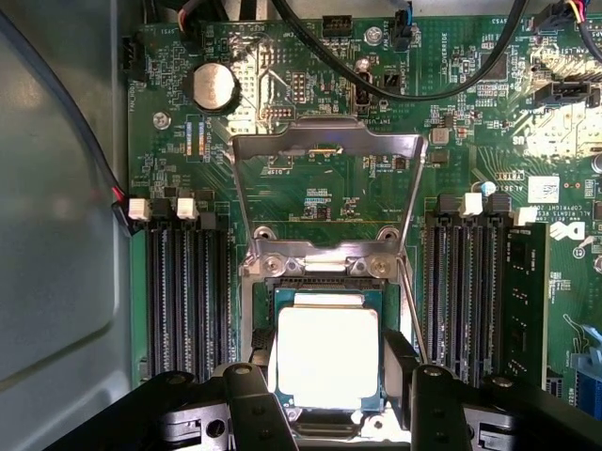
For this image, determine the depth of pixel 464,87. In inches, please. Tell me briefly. Relative to the camera, pixel 464,87 sits at a depth of 5.8 in.
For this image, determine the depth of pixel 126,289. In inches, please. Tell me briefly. Relative to the camera, pixel 126,289 sits at a depth of 6.7 in.
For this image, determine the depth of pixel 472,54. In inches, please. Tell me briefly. Relative to the camera, pixel 472,54 sits at a depth of 6.3 in.
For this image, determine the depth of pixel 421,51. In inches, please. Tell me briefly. Relative to the camera, pixel 421,51 sits at a depth of 6.3 in.
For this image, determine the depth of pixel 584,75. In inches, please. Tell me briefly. Relative to the camera, pixel 584,75 sits at a depth of 6.1 in.
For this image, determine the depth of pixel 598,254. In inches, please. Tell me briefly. Relative to the camera, pixel 598,254 sits at a depth of 6.3 in.
